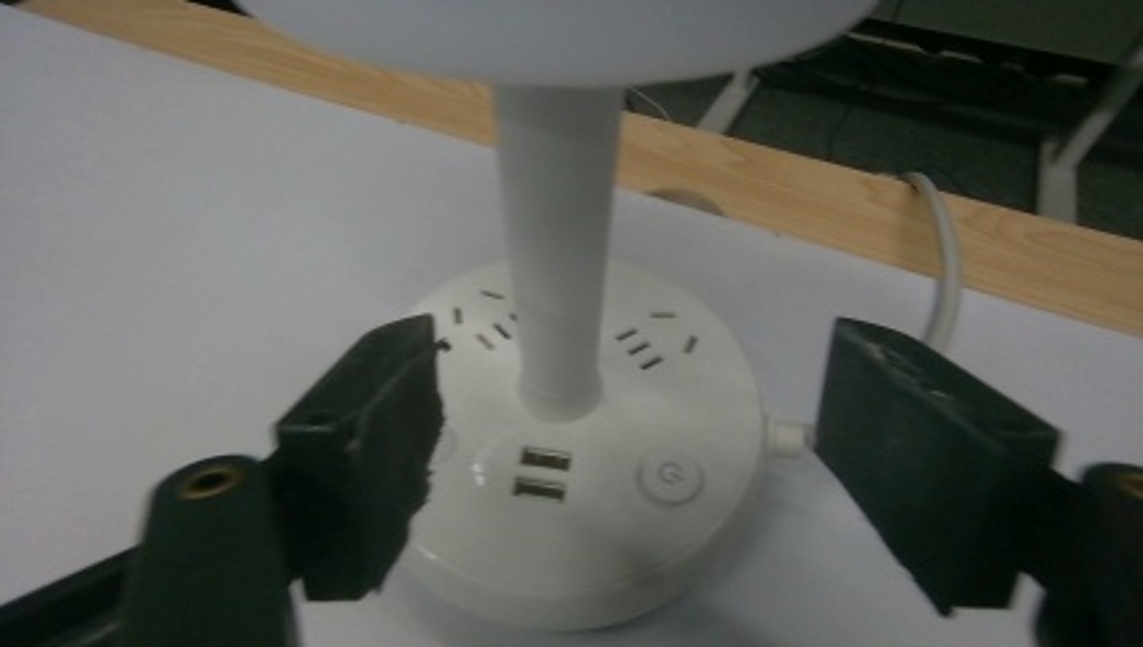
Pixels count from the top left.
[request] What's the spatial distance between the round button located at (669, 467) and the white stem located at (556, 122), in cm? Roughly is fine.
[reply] roughly 9 cm
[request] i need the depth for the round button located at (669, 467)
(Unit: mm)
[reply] It's roughly 154 mm from the lens.
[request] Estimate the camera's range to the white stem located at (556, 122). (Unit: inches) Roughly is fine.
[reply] The depth is 4 in.
